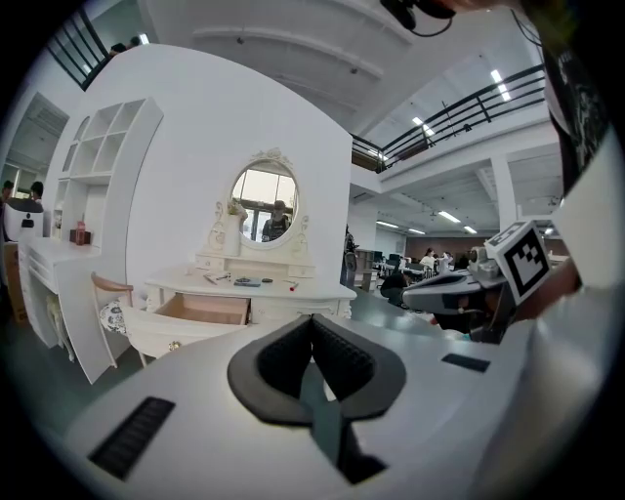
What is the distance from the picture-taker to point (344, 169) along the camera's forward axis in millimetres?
1149

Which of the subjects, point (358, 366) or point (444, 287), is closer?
point (358, 366)

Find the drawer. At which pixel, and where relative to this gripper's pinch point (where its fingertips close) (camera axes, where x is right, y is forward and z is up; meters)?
(206, 310), offset (-0.477, 0.440, -0.230)

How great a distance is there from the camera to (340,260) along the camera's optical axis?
3.788 feet

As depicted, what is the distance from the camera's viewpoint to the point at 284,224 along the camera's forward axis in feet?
3.31

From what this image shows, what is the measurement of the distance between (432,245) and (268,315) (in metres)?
6.85

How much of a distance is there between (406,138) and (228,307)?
4.28m

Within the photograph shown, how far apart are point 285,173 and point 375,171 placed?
306.3cm

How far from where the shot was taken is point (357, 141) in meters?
3.04

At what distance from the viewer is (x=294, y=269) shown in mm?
896

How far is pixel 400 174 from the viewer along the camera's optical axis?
254.6 cm

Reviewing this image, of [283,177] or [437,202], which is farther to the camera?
[437,202]

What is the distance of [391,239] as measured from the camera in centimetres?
550.5

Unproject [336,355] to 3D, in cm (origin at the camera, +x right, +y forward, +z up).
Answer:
(1.5, 7.7, -6.6)

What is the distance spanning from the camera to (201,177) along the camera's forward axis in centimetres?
79.7

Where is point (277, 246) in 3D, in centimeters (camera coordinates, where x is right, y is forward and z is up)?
(-22.4, 97.1, 0.3)

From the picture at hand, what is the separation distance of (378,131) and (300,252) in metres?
4.05

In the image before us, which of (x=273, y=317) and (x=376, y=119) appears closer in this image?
(x=273, y=317)
